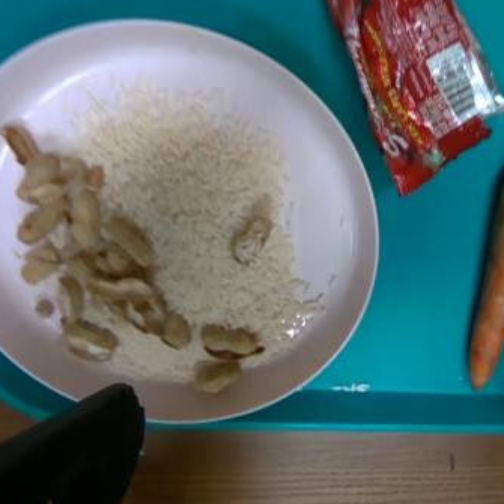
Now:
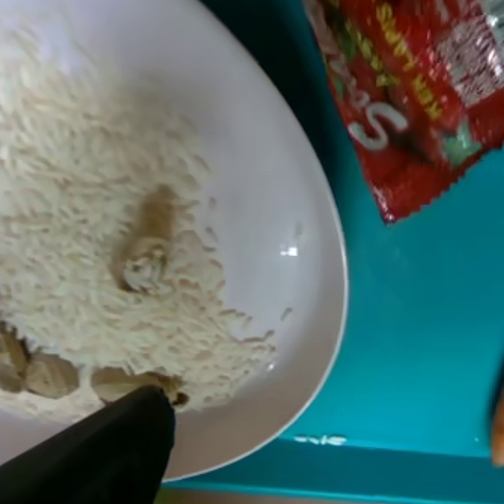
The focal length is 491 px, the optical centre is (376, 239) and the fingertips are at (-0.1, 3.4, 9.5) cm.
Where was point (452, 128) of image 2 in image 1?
[429, 149]
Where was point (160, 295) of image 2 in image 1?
[255, 266]
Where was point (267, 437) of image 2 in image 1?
[314, 372]
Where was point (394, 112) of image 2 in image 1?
[401, 139]
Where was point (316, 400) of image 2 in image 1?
[349, 344]
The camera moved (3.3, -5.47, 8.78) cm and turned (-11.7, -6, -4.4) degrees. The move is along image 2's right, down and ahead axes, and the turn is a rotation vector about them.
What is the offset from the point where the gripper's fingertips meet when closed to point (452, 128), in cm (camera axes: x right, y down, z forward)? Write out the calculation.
Match in image 1: (429, 149)
Lens distortion: small
Without the rotation = (429, 149) rotated by (11.7, 6, 4.4) degrees = (498, 44)
Parallax in y = 44 - 128 = -84 px
Pixels from centre = 44 - 239 = -195 px
Depth = (focal length * move down - pixels from centre * move ahead) / parallax = (491 * (-5.47) - (-195) * 8.78) / (-84) = (-2685.77 - (-1712.1)) / (-84) = -973.67 / (-84) = 11.6 cm
Right of the camera = (x - centre x) * depth / focal length = (452 - 376) * 11.6 / 491 = 1.8 cm
Down from the camera = (y - centre y) * depth / focal length = (128 - 239) * 11.6 / 491 = -2.6 cm
Offset = (right, down, depth) - fingertips = (1.8, -2.6, 11.6) - (-0.1, 3.4, 9.5) = (1.9, -6.0, 2.1) cm
If I closed now, would that point be between the fingertips? no
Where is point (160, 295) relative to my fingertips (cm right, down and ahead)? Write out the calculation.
Match in image 1: (255, 266)
Lens distortion: small
Without the rotation = (255, 266) rotated by (11.7, 6, 4.4) degrees = (310, 158)
Parallax in x = 310 - 160 = 150 px
Pixels from centre = 310 - 376 = -66 px
Depth = (focal length * move right - pixels from centre * move ahead) / parallax = (491 * 3.3 - (-66) * 8.78) / 150 = (1620.3 - (-579.48)) / 150 = 2199.78 / 150 = 14.7 cm
Right of the camera = (x - centre x) * depth / focal length = (160 - 376) * 14.7 / 491 = -6.5 cm
Down from the camera = (y - centre y) * depth / focal length = (295 - 239) * 14.7 / 491 = 1.7 cm
Offset = (right, down, depth) - fingertips = (-6.5, 1.7, 14.7) - (-0.1, 3.4, 9.5) = (-6.4, -1.7, 5.2) cm
If I closed now, would that point be between the fingertips? no
